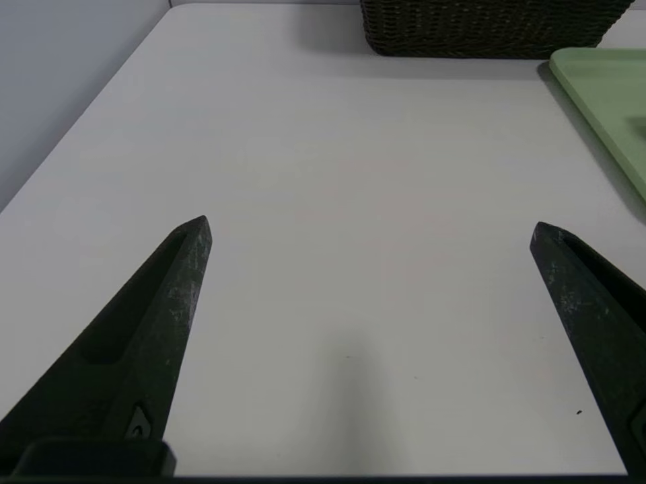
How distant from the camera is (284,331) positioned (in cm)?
22.4

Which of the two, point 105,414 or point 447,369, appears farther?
point 447,369

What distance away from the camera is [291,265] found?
0.838 ft

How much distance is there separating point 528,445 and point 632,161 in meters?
0.244

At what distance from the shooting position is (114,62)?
1.487 feet

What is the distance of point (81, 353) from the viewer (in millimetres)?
76

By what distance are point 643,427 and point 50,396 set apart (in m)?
0.100

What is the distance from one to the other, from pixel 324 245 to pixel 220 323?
0.078 metres

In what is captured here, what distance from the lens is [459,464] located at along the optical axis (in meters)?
0.176

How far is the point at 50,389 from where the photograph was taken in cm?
6.9

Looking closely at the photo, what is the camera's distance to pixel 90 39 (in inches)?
16.18

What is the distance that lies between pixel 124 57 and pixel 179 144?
202 mm

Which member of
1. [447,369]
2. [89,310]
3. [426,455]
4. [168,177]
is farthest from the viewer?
[168,177]

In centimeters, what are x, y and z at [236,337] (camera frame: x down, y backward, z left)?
(4.9, -22.2, 4.4)

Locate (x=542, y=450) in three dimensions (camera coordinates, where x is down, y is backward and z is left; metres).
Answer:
(0.089, -0.179, -0.093)

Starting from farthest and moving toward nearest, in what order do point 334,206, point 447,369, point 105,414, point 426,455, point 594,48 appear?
point 594,48
point 334,206
point 447,369
point 426,455
point 105,414

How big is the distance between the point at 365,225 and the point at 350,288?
0.051m

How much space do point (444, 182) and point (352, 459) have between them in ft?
0.649

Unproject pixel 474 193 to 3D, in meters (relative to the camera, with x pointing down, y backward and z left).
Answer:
(-0.033, -0.297, -0.105)

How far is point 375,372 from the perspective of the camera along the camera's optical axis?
0.207m

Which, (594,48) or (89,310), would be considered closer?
(89,310)

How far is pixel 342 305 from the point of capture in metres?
0.234

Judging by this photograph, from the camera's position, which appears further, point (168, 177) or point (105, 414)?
point (168, 177)
